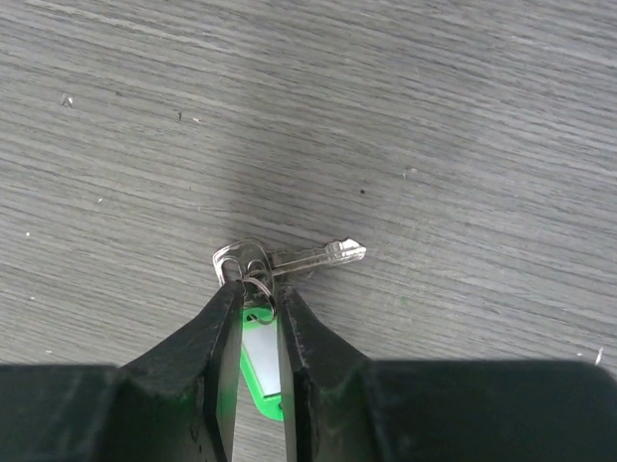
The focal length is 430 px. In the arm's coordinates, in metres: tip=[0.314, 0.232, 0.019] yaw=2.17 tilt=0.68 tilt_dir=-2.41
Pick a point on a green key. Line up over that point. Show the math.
Green key: at (315, 258)
Where the gripper would land: (258, 293)
Error right in the picture ≈ 0.021 m
Error up in the picture ≈ 0.013 m
Picture right, in the arm's axes = (cos(yaw), sin(yaw)) = (cos(2.17), sin(2.17)) = (-0.564, 0.826)
Picture up, in the arm's axes = (-sin(yaw), cos(yaw)) = (-0.826, -0.564)
Move = error right * picture right + error up * picture up = 0.021 * (-0.564, 0.826) + 0.013 * (-0.826, -0.564) = (-0.023, 0.010) m
Target = tip + move = (0.314, 0.232) + (-0.023, 0.010) = (0.291, 0.242) m
Distance to move = sqrt((-0.023)^2 + 0.010^2) = 0.025 m
Lined up to begin with (within 0.02 m)? 0.025 >= 0.02, so no
